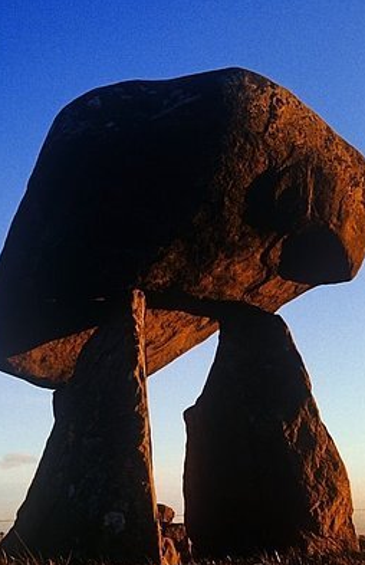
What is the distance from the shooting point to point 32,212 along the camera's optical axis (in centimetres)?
1133

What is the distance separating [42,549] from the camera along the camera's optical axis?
1018cm

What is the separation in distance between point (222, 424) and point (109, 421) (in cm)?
263

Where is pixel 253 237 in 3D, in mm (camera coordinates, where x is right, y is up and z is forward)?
(973, 610, 11660)

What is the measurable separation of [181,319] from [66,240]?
3339mm

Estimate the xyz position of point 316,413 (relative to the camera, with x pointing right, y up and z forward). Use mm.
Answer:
(1912, -1857, 12227)

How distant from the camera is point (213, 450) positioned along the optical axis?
42.1ft

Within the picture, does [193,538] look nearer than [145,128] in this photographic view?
No

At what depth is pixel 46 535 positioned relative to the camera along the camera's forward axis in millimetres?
10287

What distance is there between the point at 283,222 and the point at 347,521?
423 centimetres

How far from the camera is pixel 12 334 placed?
40.1 feet

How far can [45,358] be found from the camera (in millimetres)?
13013

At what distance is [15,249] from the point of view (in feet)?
37.9

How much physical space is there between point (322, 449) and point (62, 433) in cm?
360

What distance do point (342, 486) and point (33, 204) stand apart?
18.8ft

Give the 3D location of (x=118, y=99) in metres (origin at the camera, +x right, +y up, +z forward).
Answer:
(-0.83, 2.36, 10.96)

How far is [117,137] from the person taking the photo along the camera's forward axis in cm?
1066

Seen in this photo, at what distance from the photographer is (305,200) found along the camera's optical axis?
37.9 ft

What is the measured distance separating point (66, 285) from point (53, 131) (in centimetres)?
203

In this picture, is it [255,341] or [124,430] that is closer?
[124,430]
